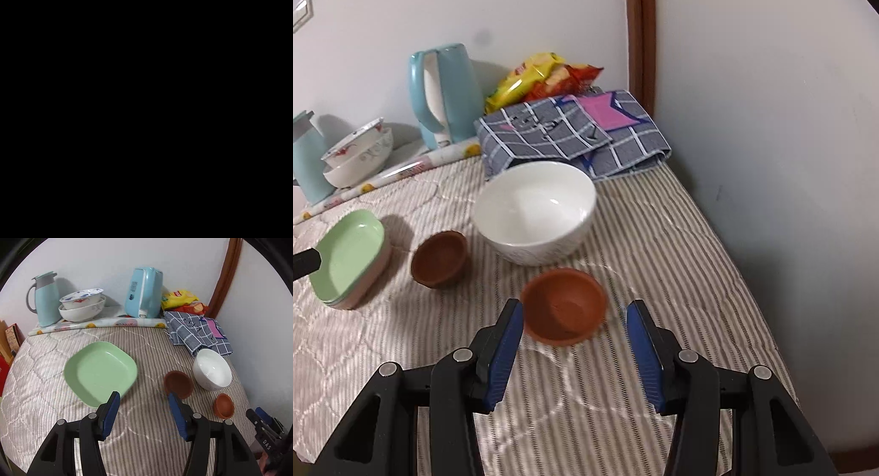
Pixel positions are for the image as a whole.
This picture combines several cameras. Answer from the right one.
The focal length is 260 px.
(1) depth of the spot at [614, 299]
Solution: 9.4 inches or so.
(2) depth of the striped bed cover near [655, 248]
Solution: 10.9 inches or so.
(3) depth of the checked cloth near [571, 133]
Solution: 14.5 inches or so.
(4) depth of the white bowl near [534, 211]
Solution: 11.3 inches or so.
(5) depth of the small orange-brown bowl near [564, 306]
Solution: 8.7 inches or so.
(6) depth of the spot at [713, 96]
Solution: 14.3 inches or so.
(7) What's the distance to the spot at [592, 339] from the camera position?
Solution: 8.4 inches.
